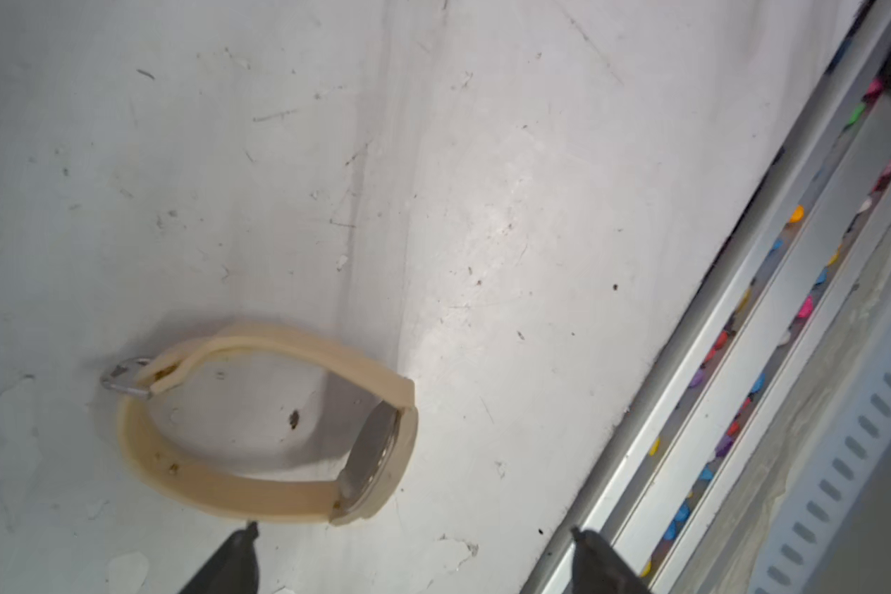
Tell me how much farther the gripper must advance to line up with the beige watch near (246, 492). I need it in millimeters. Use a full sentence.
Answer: Only counting the approach direction, the beige watch near (246, 492) is forward of the fingertip plane by 35 millimeters.
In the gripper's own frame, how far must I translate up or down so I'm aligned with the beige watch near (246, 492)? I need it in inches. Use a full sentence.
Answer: The TCP, moving up or down in the end effector's frame to center on the beige watch near (246, 492), needs to go 0.9 inches down.
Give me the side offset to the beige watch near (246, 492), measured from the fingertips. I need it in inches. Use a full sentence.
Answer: Centering the tool tip on the beige watch near (246, 492) calls for a sideways translation of 2.0 inches left.
